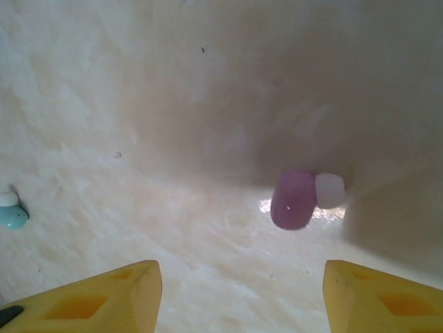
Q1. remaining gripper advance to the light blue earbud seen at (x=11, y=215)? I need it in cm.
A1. 10.1

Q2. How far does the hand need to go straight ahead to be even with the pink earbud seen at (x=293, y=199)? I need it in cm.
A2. 1.4

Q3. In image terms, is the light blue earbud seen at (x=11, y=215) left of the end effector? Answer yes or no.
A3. yes

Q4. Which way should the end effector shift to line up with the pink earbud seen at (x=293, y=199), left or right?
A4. right

